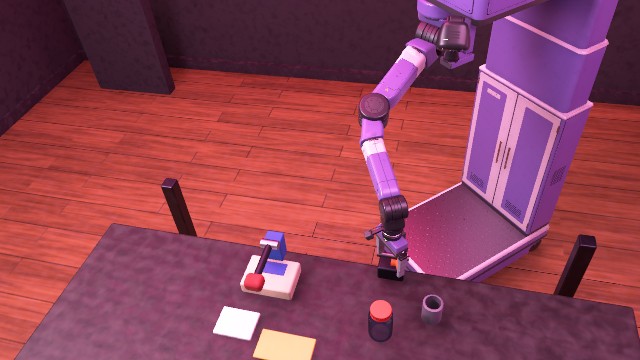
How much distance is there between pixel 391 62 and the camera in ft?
13.028

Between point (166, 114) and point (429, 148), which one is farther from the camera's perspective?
point (166, 114)

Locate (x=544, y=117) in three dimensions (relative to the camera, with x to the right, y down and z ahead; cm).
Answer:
(95.9, -26.7, 218.8)

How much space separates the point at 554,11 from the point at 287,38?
2.441 metres

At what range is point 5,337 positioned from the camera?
2.621m

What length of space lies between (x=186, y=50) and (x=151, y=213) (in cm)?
177.4

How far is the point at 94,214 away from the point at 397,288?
225.3 centimetres

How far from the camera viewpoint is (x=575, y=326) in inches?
62.68

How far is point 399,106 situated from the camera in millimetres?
3845

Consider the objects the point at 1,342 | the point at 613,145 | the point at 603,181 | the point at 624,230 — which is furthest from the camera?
the point at 613,145

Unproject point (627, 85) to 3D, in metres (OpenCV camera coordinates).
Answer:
(2.177, -0.669, 3.627)

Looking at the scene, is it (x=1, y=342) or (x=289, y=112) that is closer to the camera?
(x=1, y=342)

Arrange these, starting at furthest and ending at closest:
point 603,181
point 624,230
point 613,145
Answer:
point 613,145, point 603,181, point 624,230

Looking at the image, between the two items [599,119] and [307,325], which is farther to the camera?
[599,119]

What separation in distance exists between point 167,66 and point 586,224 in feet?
10.445

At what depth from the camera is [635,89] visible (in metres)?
3.633

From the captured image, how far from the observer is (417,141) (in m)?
3.535

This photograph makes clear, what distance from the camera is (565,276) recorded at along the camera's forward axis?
6.636 ft

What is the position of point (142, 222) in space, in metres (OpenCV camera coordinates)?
(-1.091, 0.261, 3.148)

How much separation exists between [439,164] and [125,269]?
7.032 ft

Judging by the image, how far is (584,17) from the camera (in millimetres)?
1859

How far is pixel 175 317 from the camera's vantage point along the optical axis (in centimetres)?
171.1

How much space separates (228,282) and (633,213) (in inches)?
95.04
